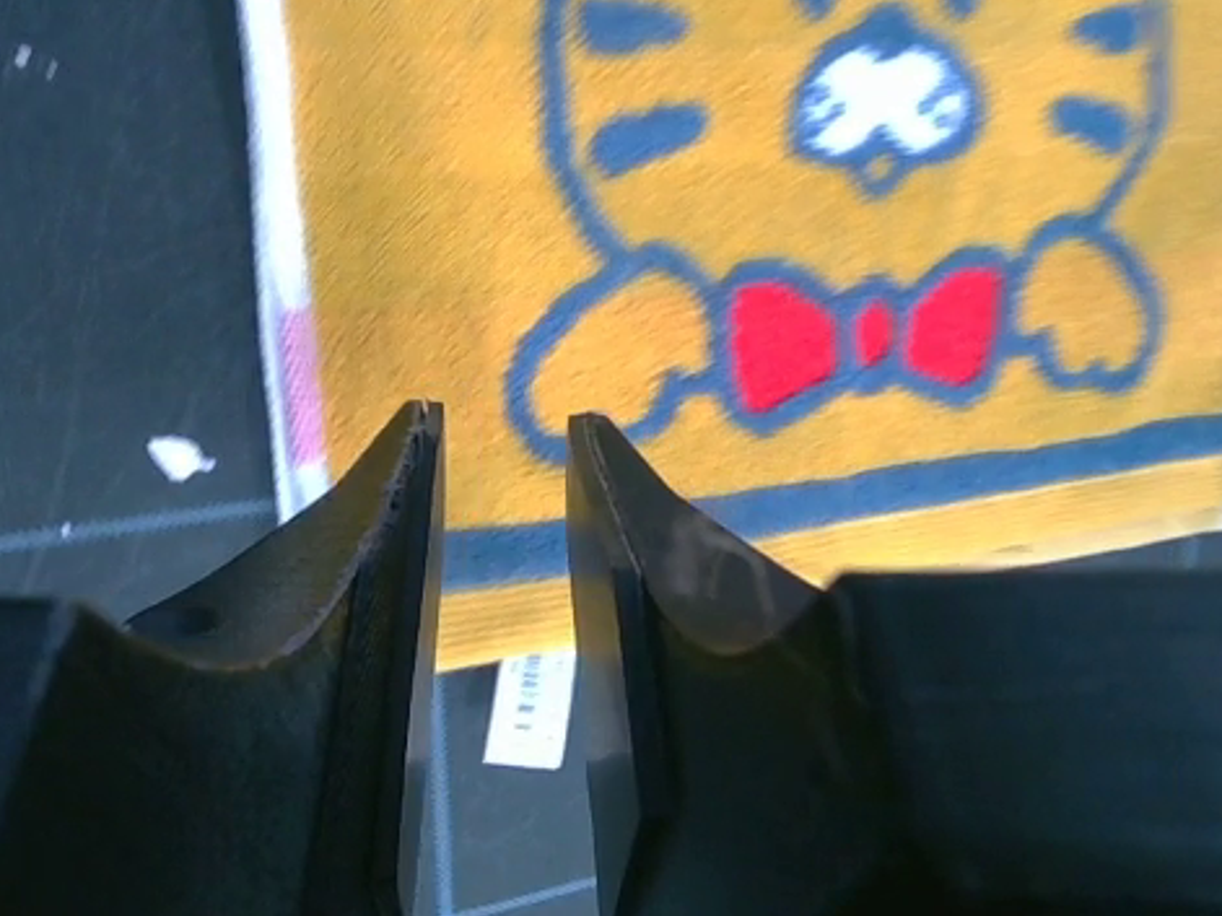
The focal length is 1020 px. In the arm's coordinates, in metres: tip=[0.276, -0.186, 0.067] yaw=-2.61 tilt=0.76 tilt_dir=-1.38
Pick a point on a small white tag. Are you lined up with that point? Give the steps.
Small white tag: pixel (538, 681)
Going straight down, the gripper lands at: (433, 369)
Error right in the image ≈ 0.022 m
Error up in the image ≈ -0.067 m
Image right, in the arm's axes = (cos(yaw), sin(yaw)) = (cos(-2.61), sin(-2.61)) = (-0.862, -0.507)
Image up, in the arm's axes = (-sin(yaw), cos(yaw)) = (0.507, -0.862)
Move = error right * image right + error up * image up = 0.022 * (-0.862, -0.507) + (-0.067) * (0.507, -0.862) = (-0.053, 0.047) m
Goal = tip + move = (0.276, -0.186) + (-0.053, 0.047) = (0.223, -0.139) m
Length of the move = sqrt((-0.053)^2 + 0.047^2) = 0.071 m
Lined up (within 0.02 m)? 0.071 >= 0.02, so no
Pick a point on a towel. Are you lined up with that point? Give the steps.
Towel: pixel (815, 81)
Going straight down, the gripper lands at: (433, 369)
Error right in the image ≈ 0.077 m
Error up in the image ≈ 0.054 m
Image right, in the arm's axes = (cos(yaw), sin(yaw)) = (cos(-2.61), sin(-2.61)) = (-0.862, -0.507)
Image up, in the arm's axes = (-sin(yaw), cos(yaw)) = (0.507, -0.862)
Move = error right * image right + error up * image up = 0.077 * (-0.862, -0.507) + 0.054 * (0.507, -0.862) = (-0.039, -0.086) m
Goal = tip + move = (0.276, -0.186) + (-0.039, -0.086) = (0.237, -0.272) m
Length of the move = sqrt((-0.039)^2 + (-0.086)^2) = 0.094 m
Lined up (within 0.02 m)? 0.094 >= 0.02, so no
